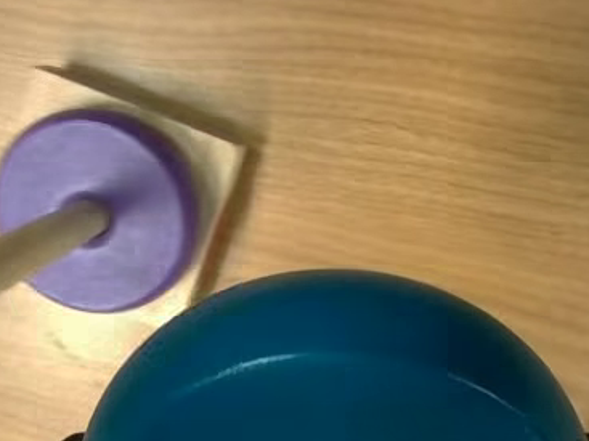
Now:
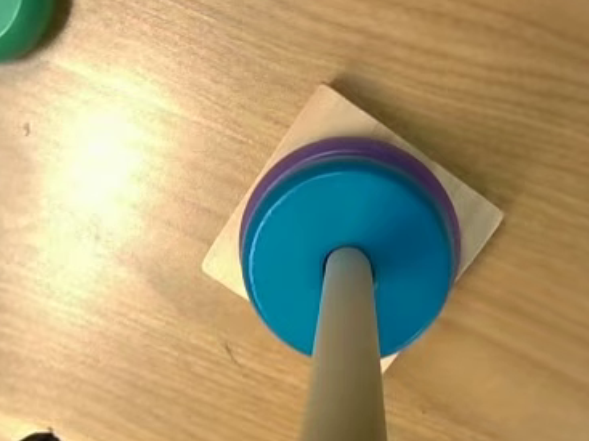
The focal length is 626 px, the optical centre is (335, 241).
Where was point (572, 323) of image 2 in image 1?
[365, 262]
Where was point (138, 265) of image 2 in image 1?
out of view
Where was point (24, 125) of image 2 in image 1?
out of view
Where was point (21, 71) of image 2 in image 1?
out of view
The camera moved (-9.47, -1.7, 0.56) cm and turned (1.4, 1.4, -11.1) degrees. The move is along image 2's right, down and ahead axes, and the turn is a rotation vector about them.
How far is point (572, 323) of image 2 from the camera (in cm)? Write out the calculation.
In image 1: (365, 262)
Lens distortion: small
Without the rotation = (365, 262) rotated by (-1.4, -1.4, 11.1) degrees = (344, 281)
Shift in x = 344 - 572 = -228 px
Pixels from centre = 344 - 335 = 9 px
Depth = (focal length * move right - pixels from centre * move ahead) / shift = (626 * (-9.47) - 9 * 0.56) / (-228) = (-5928.22 - 5.04) / (-228) = -5933.26 / (-228) = 26.0 cm
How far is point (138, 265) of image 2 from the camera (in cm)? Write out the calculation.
In image 1: out of view, so can't triangulate
Depth: about 25.9 cm
